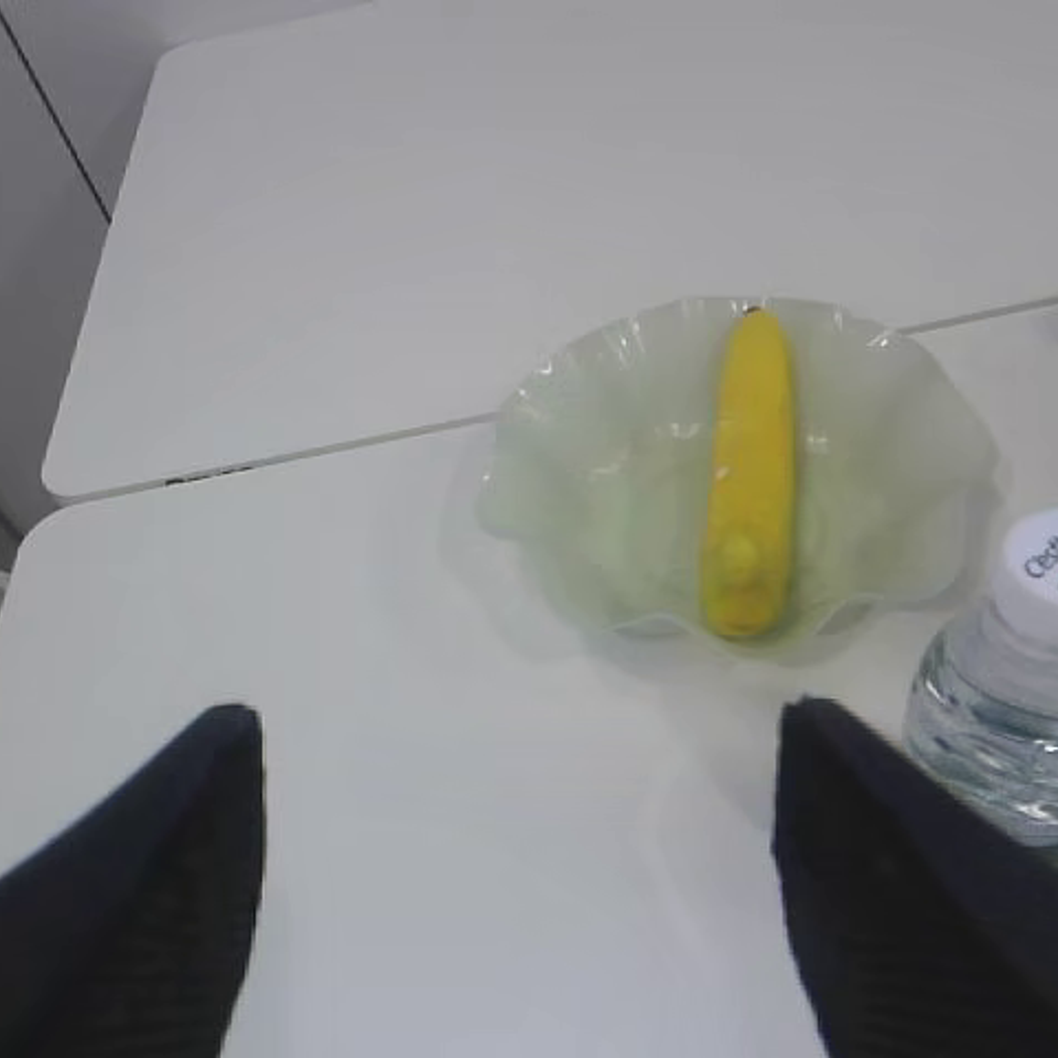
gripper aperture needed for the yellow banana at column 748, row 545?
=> About 0.035 metres.
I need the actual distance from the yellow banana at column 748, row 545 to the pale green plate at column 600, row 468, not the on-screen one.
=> About 0.157 metres.
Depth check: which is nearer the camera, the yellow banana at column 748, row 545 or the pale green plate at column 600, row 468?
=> The yellow banana.
